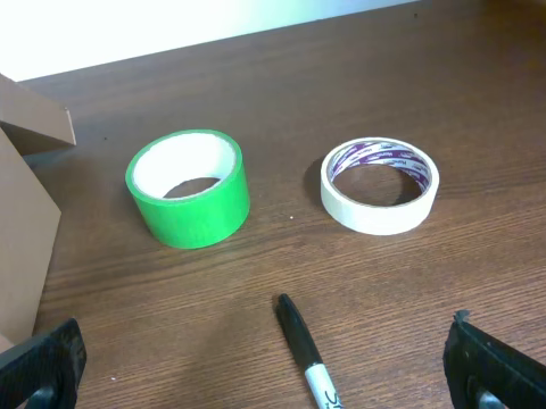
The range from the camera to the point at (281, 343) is 228 mm.
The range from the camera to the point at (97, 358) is 231 mm.
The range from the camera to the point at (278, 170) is 342 mm.
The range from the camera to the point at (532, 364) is 71 mm.
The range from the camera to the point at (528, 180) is 307 mm.
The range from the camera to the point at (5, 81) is 285 mm.
